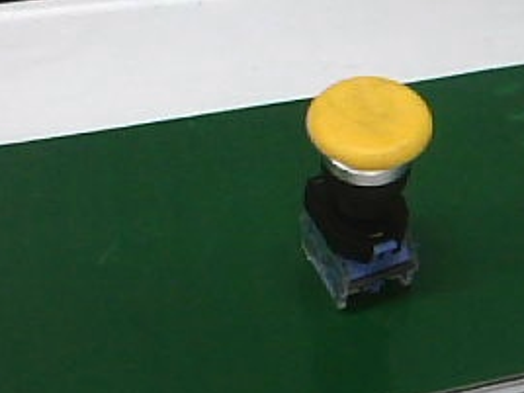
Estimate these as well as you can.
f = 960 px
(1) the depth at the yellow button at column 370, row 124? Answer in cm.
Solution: It's about 28.2 centimetres away.
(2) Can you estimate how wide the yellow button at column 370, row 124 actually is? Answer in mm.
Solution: Looks like 36 millimetres.
